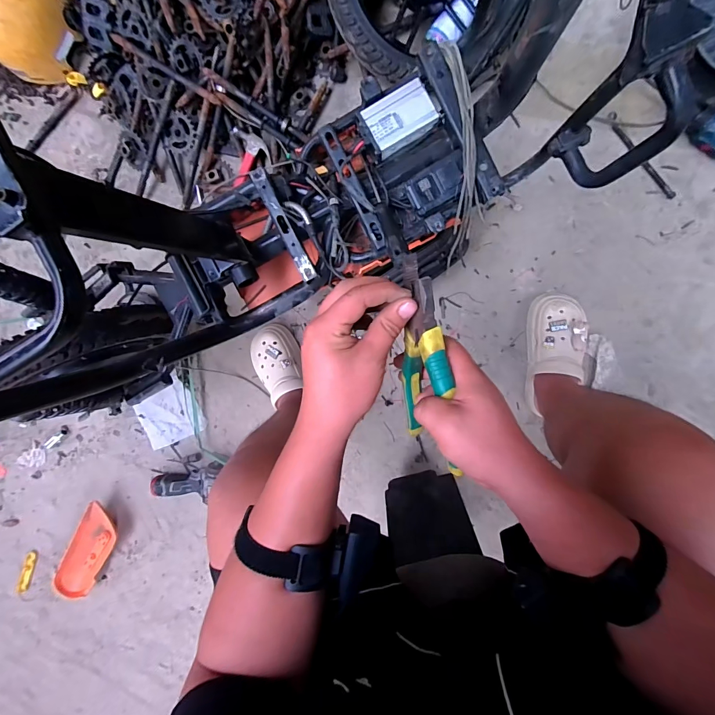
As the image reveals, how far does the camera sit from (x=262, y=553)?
0.983ft

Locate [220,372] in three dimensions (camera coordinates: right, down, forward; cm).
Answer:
(-35.9, 3.9, 93.8)

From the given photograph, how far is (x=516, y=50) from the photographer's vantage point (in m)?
0.40

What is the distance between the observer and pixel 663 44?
28.0 centimetres

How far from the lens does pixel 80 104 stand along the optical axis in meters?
0.93

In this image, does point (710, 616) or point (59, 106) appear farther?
point (59, 106)

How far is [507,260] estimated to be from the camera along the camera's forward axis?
82.5 centimetres

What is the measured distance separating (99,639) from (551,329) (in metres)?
1.53

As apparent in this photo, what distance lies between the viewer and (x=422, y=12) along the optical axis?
2.362ft

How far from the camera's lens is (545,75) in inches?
31.52

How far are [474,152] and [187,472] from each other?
0.98 meters

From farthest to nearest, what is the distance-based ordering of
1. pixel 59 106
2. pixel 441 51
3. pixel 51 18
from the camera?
pixel 59 106 > pixel 51 18 > pixel 441 51

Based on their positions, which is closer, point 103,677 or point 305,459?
point 305,459

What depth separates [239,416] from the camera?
3.119 ft

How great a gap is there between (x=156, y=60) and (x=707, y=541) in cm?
121.8

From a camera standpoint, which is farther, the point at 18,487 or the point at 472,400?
the point at 18,487

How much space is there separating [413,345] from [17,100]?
1.34 meters

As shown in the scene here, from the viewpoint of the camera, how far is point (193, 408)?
0.94 metres

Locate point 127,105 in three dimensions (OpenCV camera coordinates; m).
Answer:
(-0.555, -0.608, 0.866)

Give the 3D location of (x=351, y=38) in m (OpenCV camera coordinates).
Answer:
(-0.011, -0.614, 0.690)

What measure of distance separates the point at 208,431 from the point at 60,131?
88.5cm

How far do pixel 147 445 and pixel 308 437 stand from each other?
2.970 feet

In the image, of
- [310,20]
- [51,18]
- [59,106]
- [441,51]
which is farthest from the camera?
[59,106]
